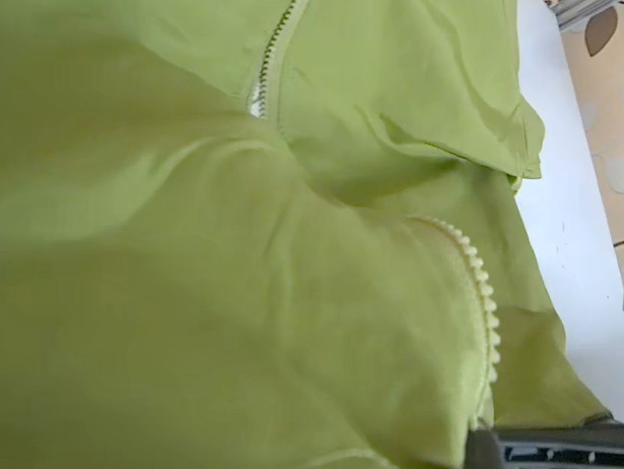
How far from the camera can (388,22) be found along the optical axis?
32.8 centimetres

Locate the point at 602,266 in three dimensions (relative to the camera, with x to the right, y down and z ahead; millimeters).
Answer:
(386, 45, 599)

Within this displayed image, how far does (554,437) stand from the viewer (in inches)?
7.24

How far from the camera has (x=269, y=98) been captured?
0.314 meters

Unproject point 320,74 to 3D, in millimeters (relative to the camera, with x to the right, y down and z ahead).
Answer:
(8, -100, 337)

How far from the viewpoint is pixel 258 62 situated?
308 millimetres

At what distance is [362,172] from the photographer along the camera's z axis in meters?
0.351

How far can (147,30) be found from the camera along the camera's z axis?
10.49 inches

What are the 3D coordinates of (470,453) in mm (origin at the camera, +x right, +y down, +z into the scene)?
(27, 34, 84)

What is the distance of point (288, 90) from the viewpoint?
1.062 feet

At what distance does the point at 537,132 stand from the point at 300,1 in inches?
9.82

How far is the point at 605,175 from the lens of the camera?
2.384 feet

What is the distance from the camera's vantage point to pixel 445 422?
0.301ft
